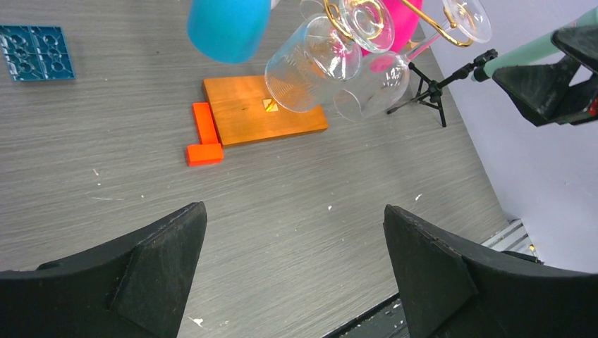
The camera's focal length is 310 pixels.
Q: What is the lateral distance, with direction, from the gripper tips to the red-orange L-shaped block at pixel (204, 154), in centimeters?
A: 13.8 centimeters to the left.
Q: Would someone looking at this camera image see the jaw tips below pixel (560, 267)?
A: No.
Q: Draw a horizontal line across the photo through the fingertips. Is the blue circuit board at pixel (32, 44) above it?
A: Yes.
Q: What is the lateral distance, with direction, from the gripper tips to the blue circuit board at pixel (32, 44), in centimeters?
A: 33.1 centimeters to the left.
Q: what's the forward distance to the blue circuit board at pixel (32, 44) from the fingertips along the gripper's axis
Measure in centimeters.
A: Around 28.4 centimeters.
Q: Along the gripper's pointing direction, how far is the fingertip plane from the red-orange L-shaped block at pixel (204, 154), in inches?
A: Around 9.1 inches.
